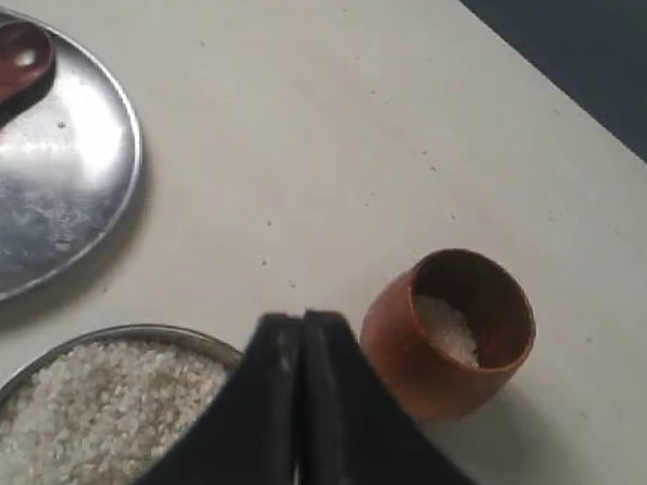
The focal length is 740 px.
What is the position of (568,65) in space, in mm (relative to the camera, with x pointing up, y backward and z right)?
(186, -768, 256)

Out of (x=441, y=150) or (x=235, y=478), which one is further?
(x=441, y=150)

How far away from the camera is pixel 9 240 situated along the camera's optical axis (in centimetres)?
38.4

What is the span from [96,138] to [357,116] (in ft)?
0.601

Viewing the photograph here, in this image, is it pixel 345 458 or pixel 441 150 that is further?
pixel 441 150

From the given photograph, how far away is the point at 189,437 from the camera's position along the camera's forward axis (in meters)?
0.082

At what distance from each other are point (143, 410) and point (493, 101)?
379 millimetres

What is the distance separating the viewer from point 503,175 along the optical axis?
53.5 cm

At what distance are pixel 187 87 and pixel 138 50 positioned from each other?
4.3 centimetres

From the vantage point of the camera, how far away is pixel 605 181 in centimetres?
56.8

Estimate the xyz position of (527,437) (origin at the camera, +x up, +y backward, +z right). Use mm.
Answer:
(-108, -432, 114)

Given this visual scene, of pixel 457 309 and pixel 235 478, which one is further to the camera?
pixel 457 309

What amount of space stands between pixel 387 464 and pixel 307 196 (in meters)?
0.393

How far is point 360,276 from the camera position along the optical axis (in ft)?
1.472

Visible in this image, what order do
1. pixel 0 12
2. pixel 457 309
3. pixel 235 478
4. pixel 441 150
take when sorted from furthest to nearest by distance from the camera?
pixel 441 150
pixel 0 12
pixel 457 309
pixel 235 478

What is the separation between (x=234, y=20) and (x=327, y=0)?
87mm

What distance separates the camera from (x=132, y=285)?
398mm

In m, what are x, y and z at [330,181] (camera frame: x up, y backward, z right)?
(0.040, -0.479, 0.004)

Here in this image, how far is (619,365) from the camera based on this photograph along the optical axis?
480 millimetres

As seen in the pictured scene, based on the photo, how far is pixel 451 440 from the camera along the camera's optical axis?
0.415 metres

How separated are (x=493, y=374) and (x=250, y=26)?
0.312 metres

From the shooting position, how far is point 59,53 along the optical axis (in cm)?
44.5

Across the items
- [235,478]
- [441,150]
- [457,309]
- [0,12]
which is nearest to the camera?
[235,478]
